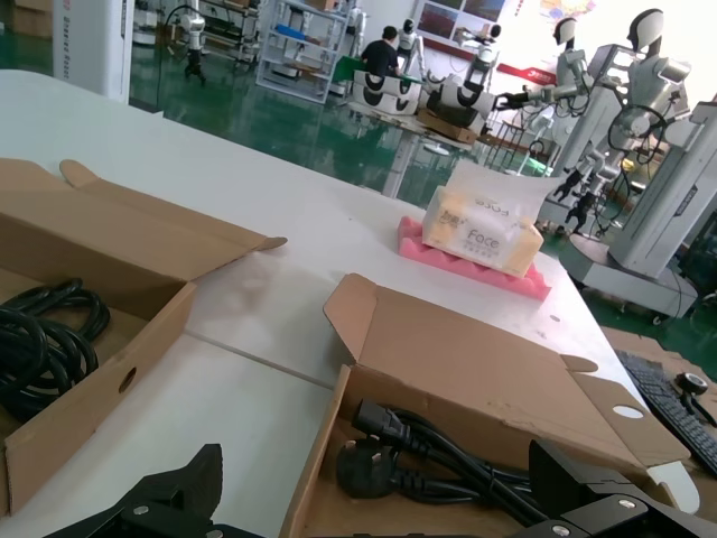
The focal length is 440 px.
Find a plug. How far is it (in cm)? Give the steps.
Pixel: (364, 462)
Edge pixels: (363, 440), (365, 498)
Apparent size = √((365 - 363)² + (498 - 440)²) = 58 px
Physical size ≈ 3.8 cm
Depth = focal length · physical size / apparent size = 440 · 3.8 / 58 = 28.8 cm
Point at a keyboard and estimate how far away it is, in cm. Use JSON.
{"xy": [653, 386], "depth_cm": 126.5}
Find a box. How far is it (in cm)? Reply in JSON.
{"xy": [136, 247], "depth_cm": 39.5}
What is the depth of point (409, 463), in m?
0.313
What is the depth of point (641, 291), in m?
2.285
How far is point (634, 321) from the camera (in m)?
2.343
